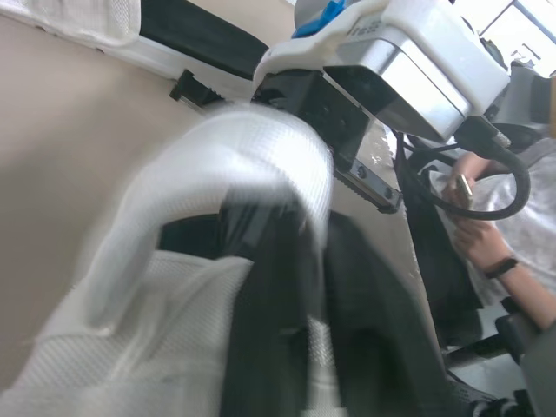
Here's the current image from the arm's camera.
Prompt: camera to the point at <516, 298> longer than camera to the point at <142, 348>?
Response: Yes.

Prompt: Which of the two, the point at <410, 26> or the point at <495, 279>, is further from the camera?
Response: point at <495, 279>

Prompt: Tell which is farther away: the point at <218, 44> or the point at <452, 183>.
Response: point at <452, 183>

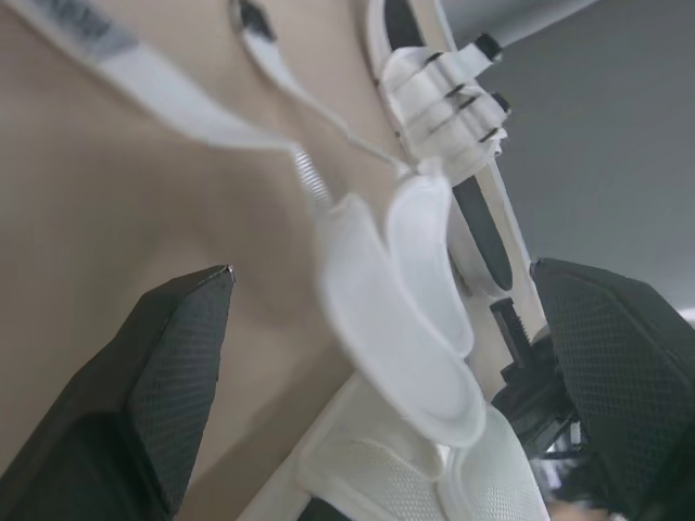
Prompt: camera to the point at <462, 64> longer than camera to the point at <196, 326>?
Response: Yes.

Prompt: Which of the two, the point at <408, 481> or the point at <223, 266>, is further from the camera?
Response: point at <408, 481>

Prompt: Tell which is farther away: the point at <10, 36> or the point at <343, 422>.
Response: point at <343, 422>

